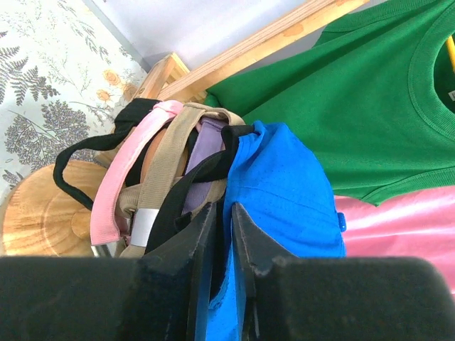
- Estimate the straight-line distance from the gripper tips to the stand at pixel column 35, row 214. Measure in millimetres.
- 227 millimeters
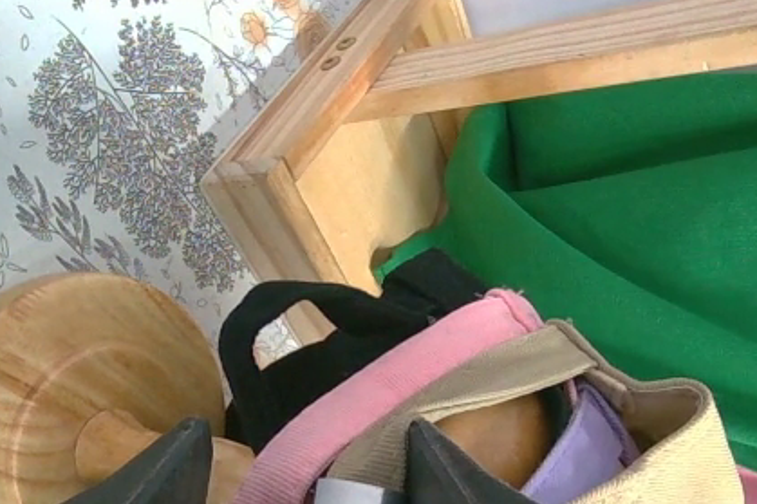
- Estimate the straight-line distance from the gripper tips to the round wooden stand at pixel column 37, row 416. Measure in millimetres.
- 167 millimeters
